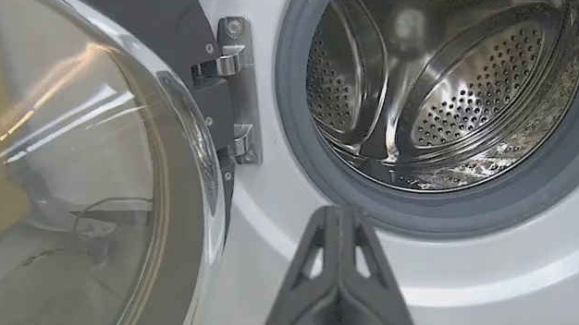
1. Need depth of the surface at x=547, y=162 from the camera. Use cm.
approx. 44.3 centimetres
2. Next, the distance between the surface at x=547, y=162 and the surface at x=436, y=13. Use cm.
approx. 36.7 centimetres
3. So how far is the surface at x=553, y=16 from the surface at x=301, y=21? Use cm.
approx. 43.3 centimetres
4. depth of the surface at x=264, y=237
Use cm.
approx. 48.0 centimetres
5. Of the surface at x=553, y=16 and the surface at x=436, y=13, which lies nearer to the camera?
the surface at x=553, y=16
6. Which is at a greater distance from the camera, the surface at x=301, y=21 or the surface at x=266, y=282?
the surface at x=266, y=282
